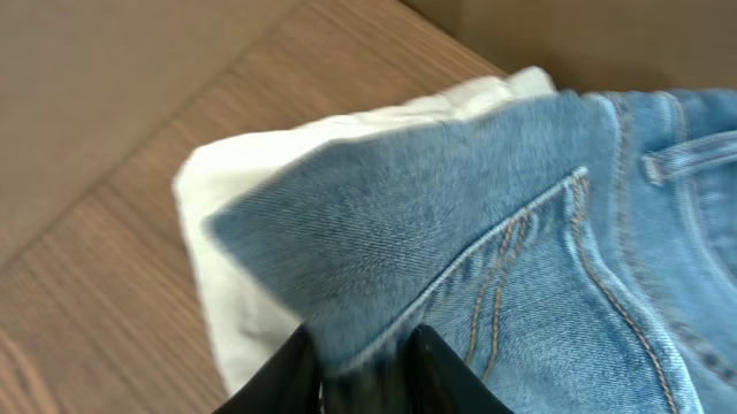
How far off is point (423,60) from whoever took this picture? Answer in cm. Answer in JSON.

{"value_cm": 30.5}

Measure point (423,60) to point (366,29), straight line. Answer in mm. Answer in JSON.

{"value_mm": 56}

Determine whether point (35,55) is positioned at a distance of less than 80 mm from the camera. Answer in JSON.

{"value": false}

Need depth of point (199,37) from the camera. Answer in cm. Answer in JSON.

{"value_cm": 26.2}

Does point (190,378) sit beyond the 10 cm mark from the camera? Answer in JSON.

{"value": true}

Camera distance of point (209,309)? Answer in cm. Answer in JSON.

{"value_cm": 21.0}

